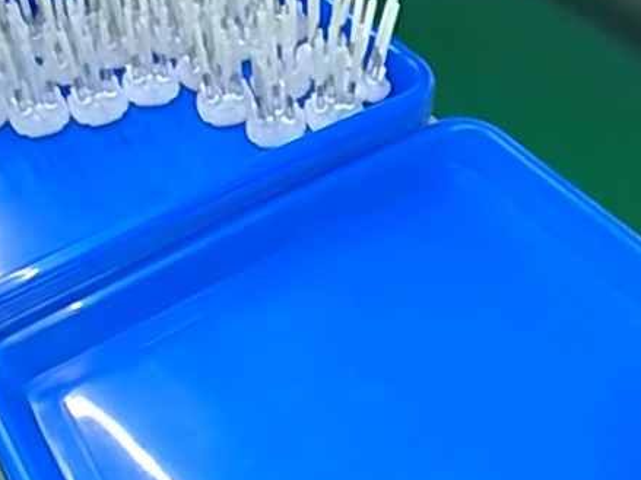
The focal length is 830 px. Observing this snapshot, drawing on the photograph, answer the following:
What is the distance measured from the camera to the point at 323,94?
19.86 inches

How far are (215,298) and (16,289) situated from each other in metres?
0.109

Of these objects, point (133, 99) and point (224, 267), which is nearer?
point (224, 267)

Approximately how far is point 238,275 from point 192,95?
0.134 m

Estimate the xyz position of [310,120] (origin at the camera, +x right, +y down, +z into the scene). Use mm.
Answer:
(-6, -74, 508)

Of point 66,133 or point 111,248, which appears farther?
point 66,133

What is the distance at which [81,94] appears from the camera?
0.504m

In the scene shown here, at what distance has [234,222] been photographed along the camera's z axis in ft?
1.507

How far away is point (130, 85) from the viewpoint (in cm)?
51.6

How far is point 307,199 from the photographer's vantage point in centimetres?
47.6

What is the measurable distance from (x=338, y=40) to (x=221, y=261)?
0.164 meters

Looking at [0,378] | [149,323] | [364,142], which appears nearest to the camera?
[0,378]

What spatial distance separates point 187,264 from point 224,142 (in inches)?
3.96

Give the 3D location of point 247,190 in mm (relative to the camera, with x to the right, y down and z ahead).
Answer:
(-41, -28, 458)

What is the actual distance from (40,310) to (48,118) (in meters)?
0.145

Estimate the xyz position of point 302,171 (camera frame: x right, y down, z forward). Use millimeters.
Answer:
(-10, -40, 473)

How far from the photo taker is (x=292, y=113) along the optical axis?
1.643 ft

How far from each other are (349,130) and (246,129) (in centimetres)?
6.8

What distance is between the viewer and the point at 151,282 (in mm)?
438

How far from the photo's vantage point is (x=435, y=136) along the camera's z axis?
50.2 cm

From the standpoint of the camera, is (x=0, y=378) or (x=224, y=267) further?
(x=224, y=267)

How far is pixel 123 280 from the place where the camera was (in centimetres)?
43.0

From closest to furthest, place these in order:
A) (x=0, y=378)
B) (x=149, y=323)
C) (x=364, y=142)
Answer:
1. (x=0, y=378)
2. (x=149, y=323)
3. (x=364, y=142)
